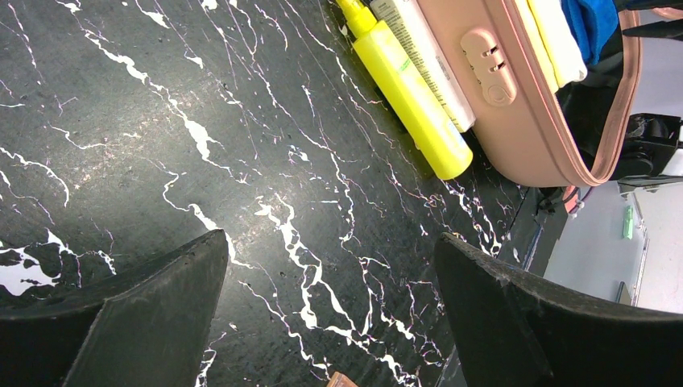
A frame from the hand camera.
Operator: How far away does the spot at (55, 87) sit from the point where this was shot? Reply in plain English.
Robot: Roughly 19.2 centimetres.
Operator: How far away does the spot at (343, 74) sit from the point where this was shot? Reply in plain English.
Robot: Roughly 31.9 centimetres.
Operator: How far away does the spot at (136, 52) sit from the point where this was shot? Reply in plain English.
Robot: Roughly 21.8 centimetres.
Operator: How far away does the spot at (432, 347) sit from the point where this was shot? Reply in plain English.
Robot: Roughly 37.4 centimetres.
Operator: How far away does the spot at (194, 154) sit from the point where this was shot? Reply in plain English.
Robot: Roughly 23.5 centimetres.
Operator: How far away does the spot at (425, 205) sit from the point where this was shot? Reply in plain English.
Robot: Roughly 37.9 centimetres.
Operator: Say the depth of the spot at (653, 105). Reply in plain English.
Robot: I'd estimate 75.4 centimetres.
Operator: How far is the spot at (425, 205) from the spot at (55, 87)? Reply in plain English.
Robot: 32.4 centimetres
